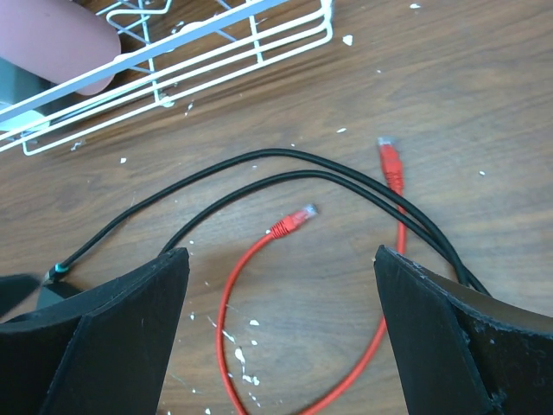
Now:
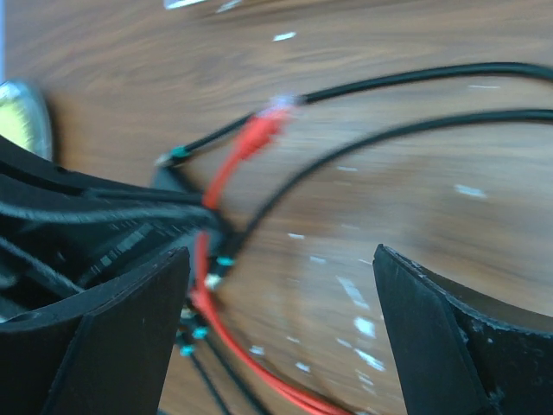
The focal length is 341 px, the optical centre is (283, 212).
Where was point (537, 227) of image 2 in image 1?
[313, 243]
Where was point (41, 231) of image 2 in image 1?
out of view
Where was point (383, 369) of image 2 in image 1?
[263, 383]
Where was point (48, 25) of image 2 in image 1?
out of view
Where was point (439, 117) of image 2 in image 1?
[238, 191]
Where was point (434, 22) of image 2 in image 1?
[216, 134]
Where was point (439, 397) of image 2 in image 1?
on the gripper
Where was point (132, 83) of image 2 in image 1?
[3, 221]
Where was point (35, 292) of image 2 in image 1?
out of view
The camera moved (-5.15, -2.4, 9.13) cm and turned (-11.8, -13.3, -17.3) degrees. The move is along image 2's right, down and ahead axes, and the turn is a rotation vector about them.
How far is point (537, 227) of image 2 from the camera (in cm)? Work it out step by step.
Match in image 1: (313, 243)
Lens distortion: small
With the camera's turn undone = (313, 243) rotated by (11.8, 13.3, 17.3) degrees = (394, 193)
Disparity in x = 394 - 537 = -143 px
Pixels from centre = 394 - 283 = 111 px
Depth = (focal length * move right - pixels from centre * move ahead) / disparity = (341 * (-5.15) - 111 * 9.13) / (-143) = (-1756.15 - 1013.43) / (-143) = -2769.58 / (-143) = 19.4 cm
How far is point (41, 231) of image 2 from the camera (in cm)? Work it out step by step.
Match in image 1: out of view, so can't triangulate
Depth by eye: about 15.8 cm
